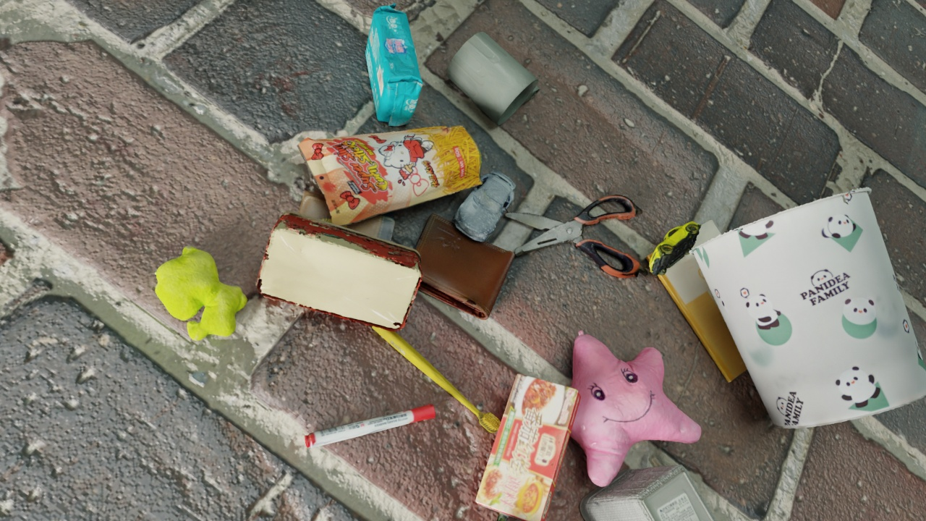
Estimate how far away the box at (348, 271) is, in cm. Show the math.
Edges: (265, 248), (418, 291)
Real size across the line of sight: about 17.4 cm
Size in pixels = sqrt((418 - 265)^2 + (291 - 248)^2) = 159 px
Focal length: about 660 px
Depth = focal length * real size / size in pixels = 660 * 17.4 / 159 = 72.2 cm
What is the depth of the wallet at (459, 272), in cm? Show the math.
Edges: (416, 245), (501, 287)
Real size across the line of sight: about 11.9 cm
Size in pixels = sqrt((501 - 416)^2 + (287 - 245)^2) = 95 px
Depth = focal length * real size / size in pixels = 660 * 11.9 / 95 = 82.7 cm
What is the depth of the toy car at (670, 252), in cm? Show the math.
Edges: (649, 270), (699, 224)
Real size across the line of sight: about 9.5 cm
Size in pixels = sqrt((699 - 649)^2 + (270 - 224)^2) = 68 px
Depth = focal length * real size / size in pixels = 660 * 9.5 / 68 = 92.2 cm
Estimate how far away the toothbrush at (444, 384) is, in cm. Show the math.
Edges: (381, 328), (497, 430)
Real size across the line of sight: about 18.0 cm
Size in pixels = sqrt((497 - 381)^2 + (430 - 328)^2) = 154 px
Depth = focal length * real size / size in pixels = 660 * 18.0 / 154 = 77.1 cm
